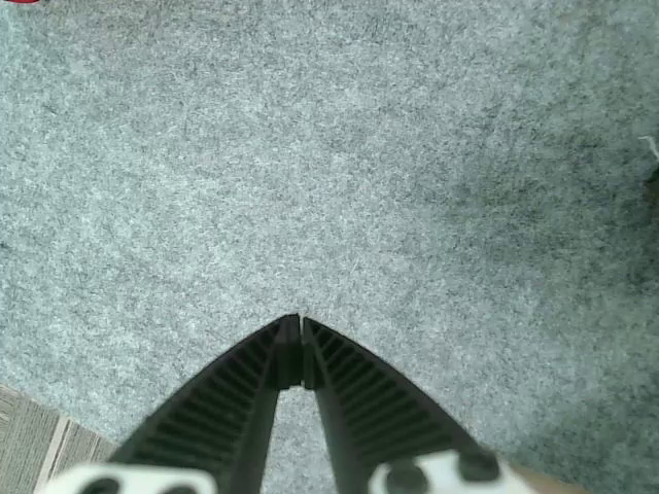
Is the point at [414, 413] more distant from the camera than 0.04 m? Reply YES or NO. YES
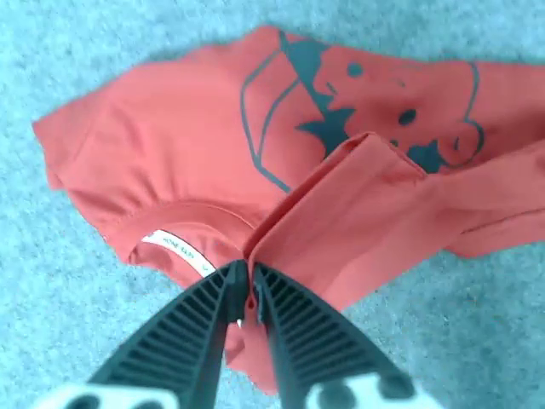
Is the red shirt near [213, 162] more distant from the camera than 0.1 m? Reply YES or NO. YES
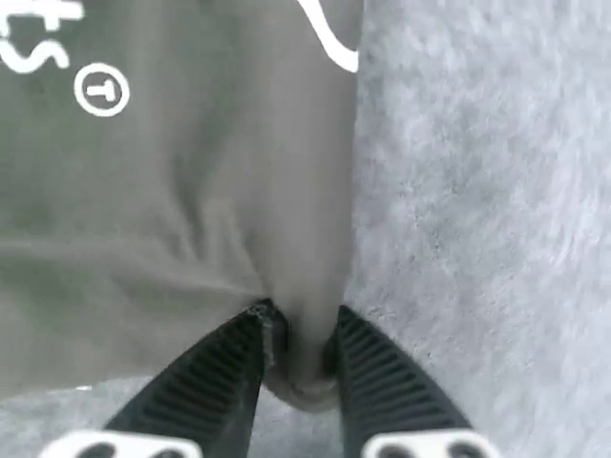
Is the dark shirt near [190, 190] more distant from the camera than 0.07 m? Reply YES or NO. YES
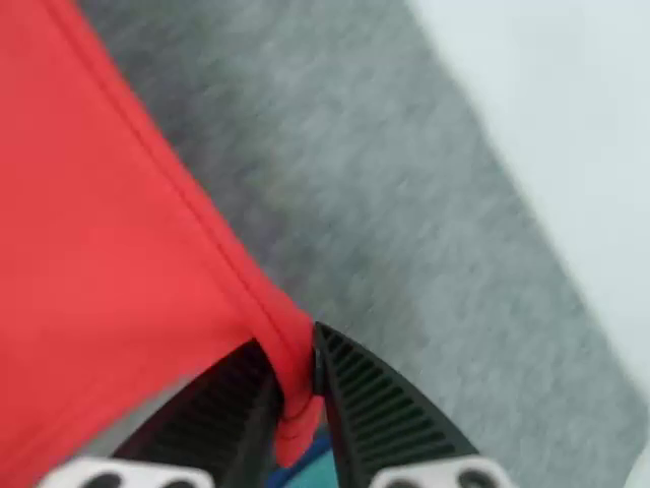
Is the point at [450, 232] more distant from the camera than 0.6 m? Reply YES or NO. NO
